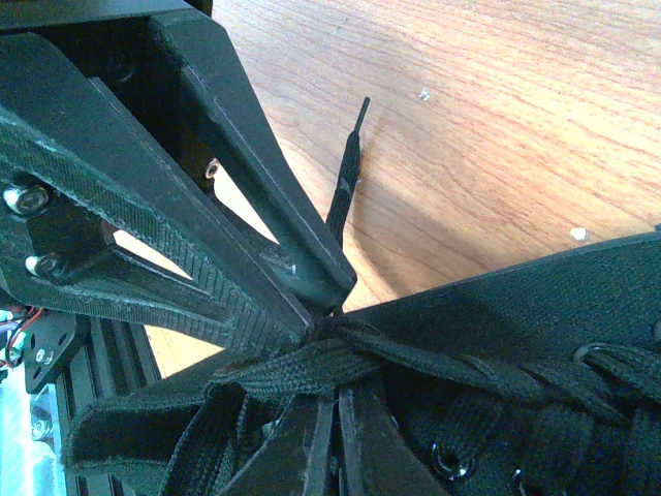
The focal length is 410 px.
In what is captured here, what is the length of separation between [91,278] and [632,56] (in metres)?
0.19

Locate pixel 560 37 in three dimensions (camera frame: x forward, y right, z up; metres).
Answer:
(0.160, 0.091, 0.084)

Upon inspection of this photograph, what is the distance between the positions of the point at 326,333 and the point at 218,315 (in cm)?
2.4

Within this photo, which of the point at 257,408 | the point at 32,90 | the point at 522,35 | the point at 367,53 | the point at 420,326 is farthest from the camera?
the point at 367,53

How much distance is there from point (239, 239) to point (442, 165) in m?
0.12

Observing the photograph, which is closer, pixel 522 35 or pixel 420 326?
pixel 420 326

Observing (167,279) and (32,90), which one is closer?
(32,90)

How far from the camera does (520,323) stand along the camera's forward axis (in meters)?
0.10

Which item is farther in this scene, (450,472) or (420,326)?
(420,326)

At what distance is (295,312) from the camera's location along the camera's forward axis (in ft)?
0.27

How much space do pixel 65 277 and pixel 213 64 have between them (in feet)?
0.21

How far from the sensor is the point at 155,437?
0.339 feet

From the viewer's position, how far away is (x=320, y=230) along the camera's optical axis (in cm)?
9.6

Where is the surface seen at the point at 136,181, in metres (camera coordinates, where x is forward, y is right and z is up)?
(0.072, -0.035, 0.012)

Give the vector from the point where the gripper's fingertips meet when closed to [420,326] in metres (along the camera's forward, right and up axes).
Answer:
(0.023, 0.025, 0.011)

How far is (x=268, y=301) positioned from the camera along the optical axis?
7.9 centimetres

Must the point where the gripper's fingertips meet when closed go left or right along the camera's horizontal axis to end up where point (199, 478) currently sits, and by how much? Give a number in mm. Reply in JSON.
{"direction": "left", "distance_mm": 31}

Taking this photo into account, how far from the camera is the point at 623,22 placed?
0.15 metres

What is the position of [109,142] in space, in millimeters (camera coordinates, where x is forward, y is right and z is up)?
(72, -40, 19)

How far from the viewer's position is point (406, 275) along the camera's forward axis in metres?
0.16

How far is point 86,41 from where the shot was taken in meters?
0.09

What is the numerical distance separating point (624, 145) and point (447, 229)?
2.52 inches

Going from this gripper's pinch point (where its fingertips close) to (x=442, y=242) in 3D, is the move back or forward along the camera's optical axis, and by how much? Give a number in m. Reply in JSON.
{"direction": "forward", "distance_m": 0.064}

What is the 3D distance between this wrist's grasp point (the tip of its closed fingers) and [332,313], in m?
0.02

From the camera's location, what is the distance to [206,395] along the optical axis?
92 mm

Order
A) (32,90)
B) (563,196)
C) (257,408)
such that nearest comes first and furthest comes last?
(32,90) → (257,408) → (563,196)

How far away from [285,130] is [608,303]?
0.627 ft
